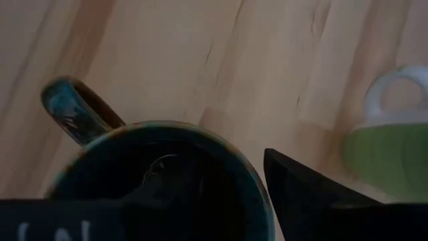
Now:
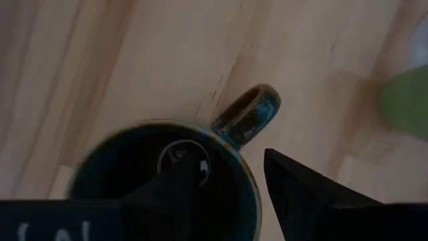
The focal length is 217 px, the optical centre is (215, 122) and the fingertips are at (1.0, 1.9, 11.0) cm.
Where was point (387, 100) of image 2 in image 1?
[350, 152]
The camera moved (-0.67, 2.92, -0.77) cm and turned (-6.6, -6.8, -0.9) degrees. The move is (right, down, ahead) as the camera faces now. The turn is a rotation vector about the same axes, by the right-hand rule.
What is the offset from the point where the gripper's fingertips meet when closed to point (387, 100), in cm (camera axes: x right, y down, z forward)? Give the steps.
Same point in image 1: (350, 152)
Lens distortion: small
With the camera's turn undone = (350, 152) rotated by (6.6, 6.8, 0.9) degrees = (387, 131)
Parallax in y = 131 - 100 = 31 px
Pixels from centre = 131 - 122 = 9 px
Depth = (focal length * move down - pixels from centre * move ahead) / parallax = (217 * 2.92 - 9 * (-0.77)) / 31 = (633.64 - (-6.93)) / 31 = 640.57 / 31 = 20.7 cm
Right of the camera: about 16.6 cm
Down from the camera: about -2.2 cm
From the fingertips = (right, down, depth) - fingertips = (16.6, -2.2, 20.7) - (1.0, 1.9, 11.0) = (15.6, -4.1, 9.7) cm
Is that point where the fingertips would close? no
